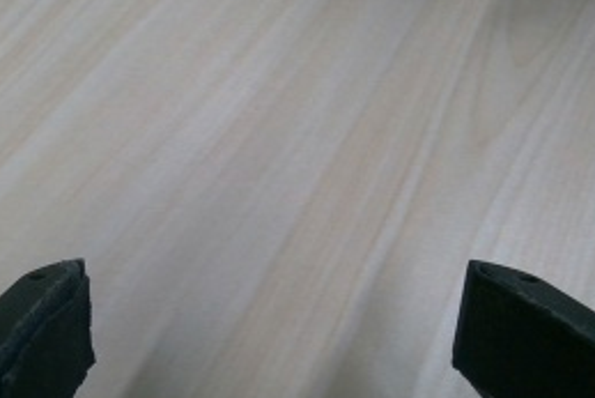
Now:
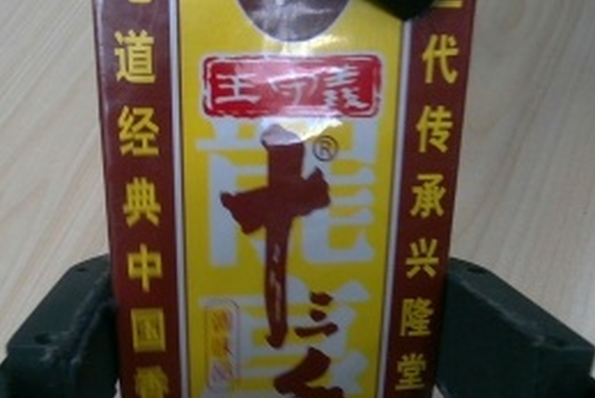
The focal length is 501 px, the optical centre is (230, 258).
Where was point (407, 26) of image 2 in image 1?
out of view
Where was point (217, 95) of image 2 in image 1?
out of view
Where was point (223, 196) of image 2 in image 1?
out of view
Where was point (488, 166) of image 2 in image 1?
[555, 15]
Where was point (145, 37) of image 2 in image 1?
out of view
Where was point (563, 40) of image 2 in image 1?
out of view
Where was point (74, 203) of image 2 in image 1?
out of view
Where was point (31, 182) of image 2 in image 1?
out of view
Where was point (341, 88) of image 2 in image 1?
out of view
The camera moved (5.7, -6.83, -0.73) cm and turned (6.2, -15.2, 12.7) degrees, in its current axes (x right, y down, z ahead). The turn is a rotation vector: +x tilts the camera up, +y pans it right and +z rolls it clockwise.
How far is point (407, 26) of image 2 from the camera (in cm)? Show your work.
Same point in image 1: out of view, so can't triangulate
Depth by eye ≈ 7.0 cm
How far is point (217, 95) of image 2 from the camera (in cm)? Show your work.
Same point in image 1: out of view, so can't triangulate
Depth by eye ≈ 7.1 cm
